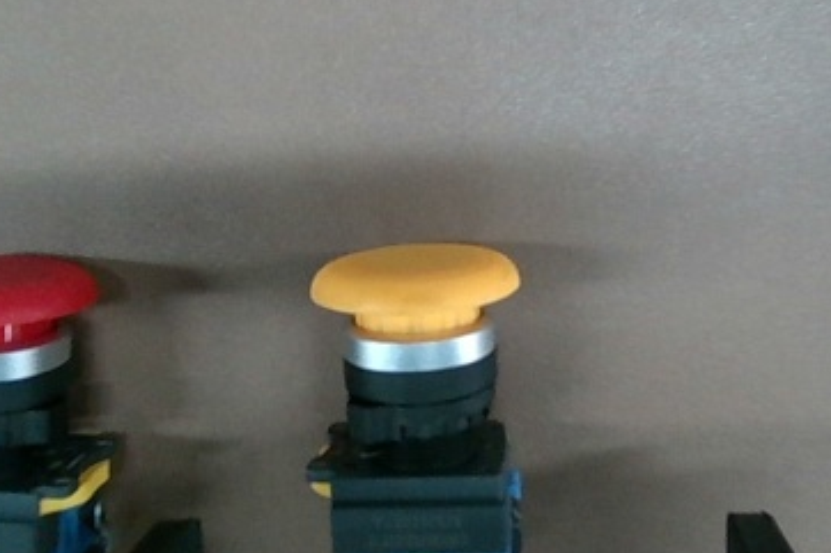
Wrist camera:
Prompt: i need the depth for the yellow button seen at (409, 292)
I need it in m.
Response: 0.159 m

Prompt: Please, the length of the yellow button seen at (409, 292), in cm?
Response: 3.7 cm

